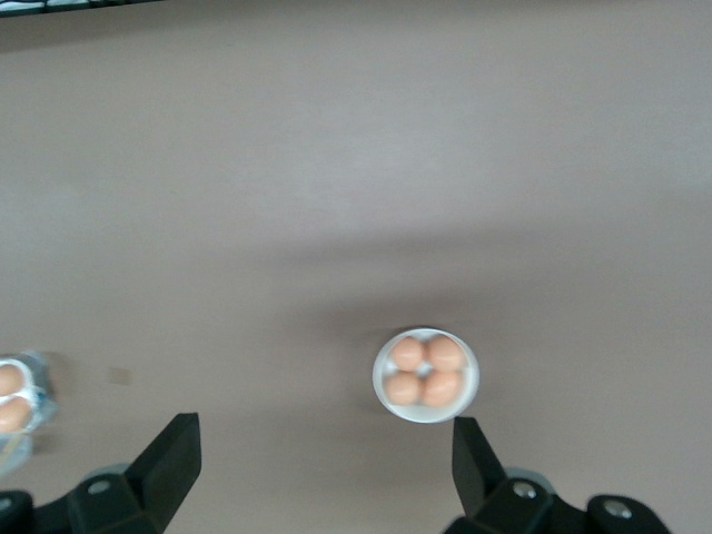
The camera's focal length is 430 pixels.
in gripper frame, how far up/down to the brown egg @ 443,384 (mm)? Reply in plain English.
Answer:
In the gripper's frame, the vertical correction needed to align with the brown egg @ 443,384 is 117 millimeters down.
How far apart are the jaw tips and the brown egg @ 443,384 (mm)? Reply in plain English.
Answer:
From the fingertips, the distance to the brown egg @ 443,384 comes to 372 millimeters.
